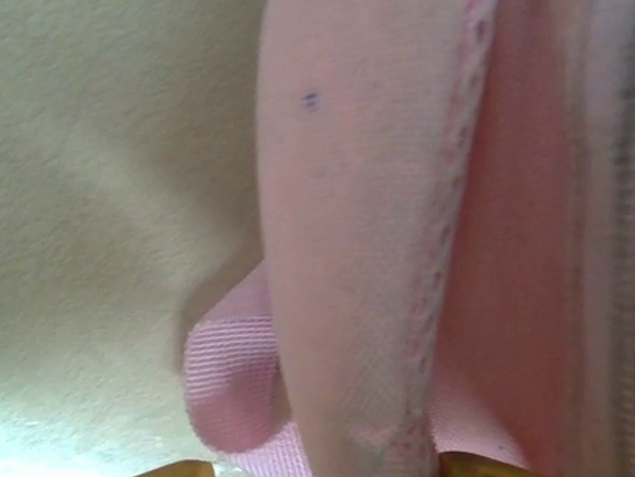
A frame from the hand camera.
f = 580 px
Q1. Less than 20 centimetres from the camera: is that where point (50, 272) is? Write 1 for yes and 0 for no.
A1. 1

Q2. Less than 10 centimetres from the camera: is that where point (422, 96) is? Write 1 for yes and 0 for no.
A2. 1

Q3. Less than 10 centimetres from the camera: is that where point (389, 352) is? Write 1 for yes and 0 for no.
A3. 1

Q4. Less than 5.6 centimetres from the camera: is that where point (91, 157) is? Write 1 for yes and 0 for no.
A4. 0

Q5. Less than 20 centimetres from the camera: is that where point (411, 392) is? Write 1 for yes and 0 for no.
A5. 1

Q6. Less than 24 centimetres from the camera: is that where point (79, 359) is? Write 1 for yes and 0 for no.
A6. 1

